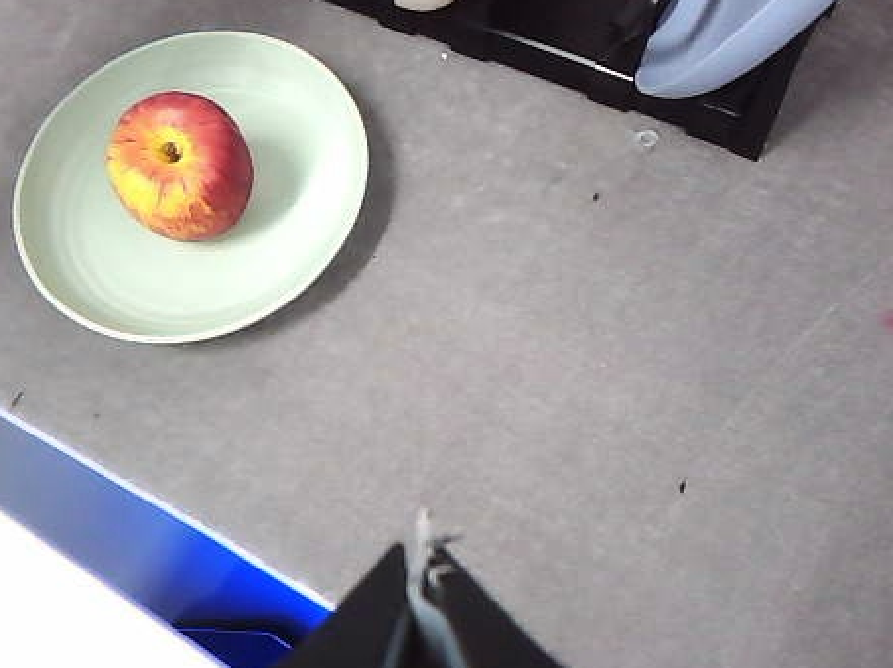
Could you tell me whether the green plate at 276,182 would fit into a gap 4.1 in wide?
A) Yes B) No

B

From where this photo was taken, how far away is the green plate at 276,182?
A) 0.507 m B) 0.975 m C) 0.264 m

A

